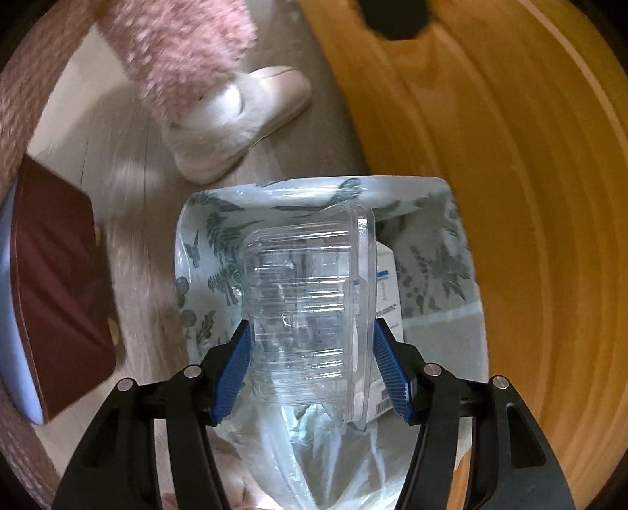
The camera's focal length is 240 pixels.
I want to know how far pixel (141, 315) is from the camera. (in inches) Format: JSON
Answer: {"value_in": 10.5}
Need the farther of pixel (295, 202) and pixel (299, 111) from the camera. Format: JSON
Answer: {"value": "pixel (299, 111)"}
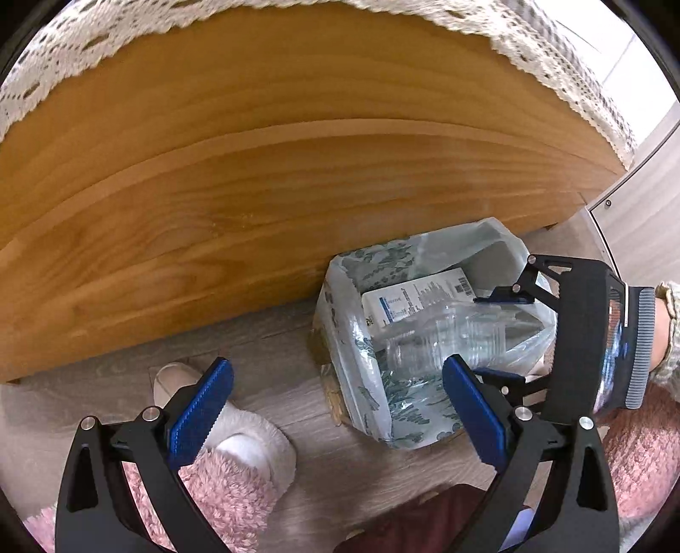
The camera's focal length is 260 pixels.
I want to know how far pixel (360, 279) is from the camera. (in inches) Format: JSON
Answer: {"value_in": 12.0}
Need the farther of pixel (319, 414) and pixel (267, 219) from the camera. Format: JSON
Answer: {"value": "pixel (319, 414)"}
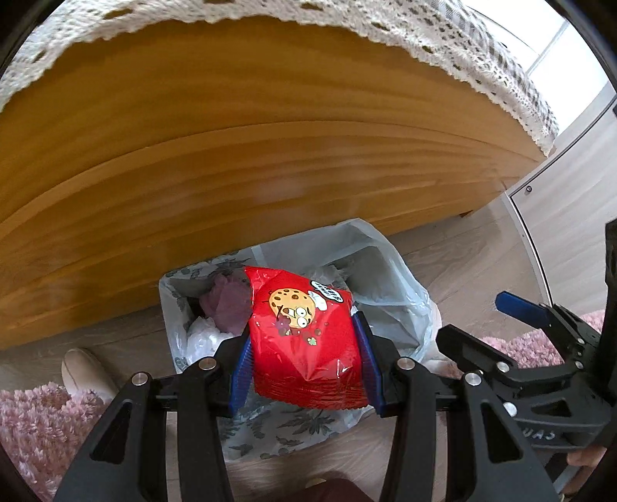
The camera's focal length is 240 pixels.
I want to know how far pixel (206, 166) is from the camera. (in inches) Format: JSON
Answer: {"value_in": 4.4}
Need the farther of pixel (302, 271) and pixel (459, 256) from the camera. Format: JSON
Answer: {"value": "pixel (459, 256)"}
